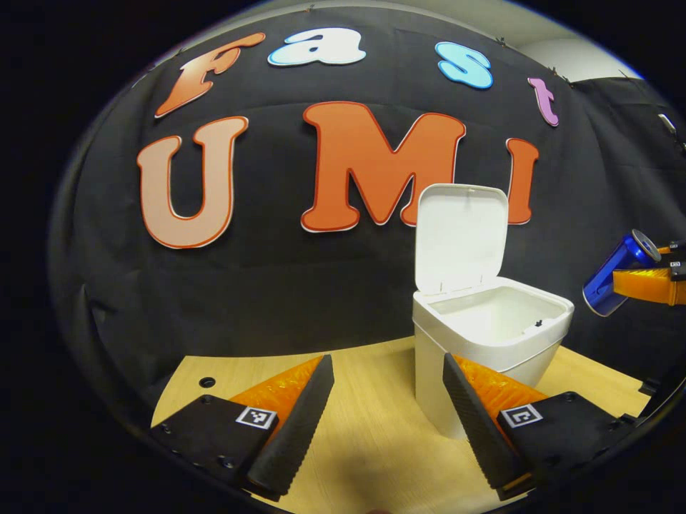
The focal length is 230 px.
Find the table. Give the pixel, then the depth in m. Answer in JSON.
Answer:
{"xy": [374, 427], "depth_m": 0.325}

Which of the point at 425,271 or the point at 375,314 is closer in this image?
the point at 425,271

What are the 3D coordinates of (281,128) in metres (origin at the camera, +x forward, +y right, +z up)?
(0.386, -0.140, 0.293)

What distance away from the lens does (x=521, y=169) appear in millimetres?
472

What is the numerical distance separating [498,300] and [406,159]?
37.9 centimetres

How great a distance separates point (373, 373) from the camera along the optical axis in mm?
501

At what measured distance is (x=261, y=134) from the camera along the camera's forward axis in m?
0.382

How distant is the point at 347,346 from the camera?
1.950ft

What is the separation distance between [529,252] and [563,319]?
19.88 inches

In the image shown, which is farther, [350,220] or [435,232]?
[350,220]

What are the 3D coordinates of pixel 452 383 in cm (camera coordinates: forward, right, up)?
(10.6, 6.2, -8.7)

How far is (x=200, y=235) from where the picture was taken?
16.49 inches

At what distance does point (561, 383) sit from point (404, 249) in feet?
1.846

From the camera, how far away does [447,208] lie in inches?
12.82

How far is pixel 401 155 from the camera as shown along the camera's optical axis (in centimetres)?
43.4

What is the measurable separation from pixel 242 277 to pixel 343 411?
0.389 metres

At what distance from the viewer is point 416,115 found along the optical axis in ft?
1.335

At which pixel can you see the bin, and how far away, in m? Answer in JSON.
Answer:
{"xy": [481, 343], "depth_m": 0.175}

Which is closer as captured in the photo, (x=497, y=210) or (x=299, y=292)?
(x=497, y=210)
